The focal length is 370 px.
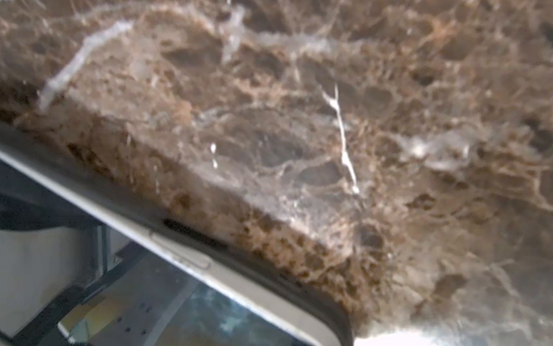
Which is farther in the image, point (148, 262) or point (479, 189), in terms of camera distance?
point (148, 262)

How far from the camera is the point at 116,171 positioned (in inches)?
4.66

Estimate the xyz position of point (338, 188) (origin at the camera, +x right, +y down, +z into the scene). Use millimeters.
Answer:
(17, 4, 95)

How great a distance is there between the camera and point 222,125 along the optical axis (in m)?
0.102

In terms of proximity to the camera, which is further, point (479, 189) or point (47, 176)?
point (47, 176)

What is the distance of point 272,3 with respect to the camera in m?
0.090

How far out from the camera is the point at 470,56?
0.077m

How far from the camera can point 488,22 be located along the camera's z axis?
0.075m

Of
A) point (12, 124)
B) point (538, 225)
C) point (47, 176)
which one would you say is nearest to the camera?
point (538, 225)

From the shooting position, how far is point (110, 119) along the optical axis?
0.114 meters

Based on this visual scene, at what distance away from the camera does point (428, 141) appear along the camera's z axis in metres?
0.085

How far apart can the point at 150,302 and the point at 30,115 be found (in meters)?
0.065

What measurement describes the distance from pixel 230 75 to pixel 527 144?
2.88 inches

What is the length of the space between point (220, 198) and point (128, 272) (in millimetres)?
34

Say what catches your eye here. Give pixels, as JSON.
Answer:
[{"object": "black phone case", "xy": [82, 175]}]

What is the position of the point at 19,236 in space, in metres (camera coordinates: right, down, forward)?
(-0.078, 0.019, 0.126)

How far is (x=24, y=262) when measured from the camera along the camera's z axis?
0.129m

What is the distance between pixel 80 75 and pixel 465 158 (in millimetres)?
107
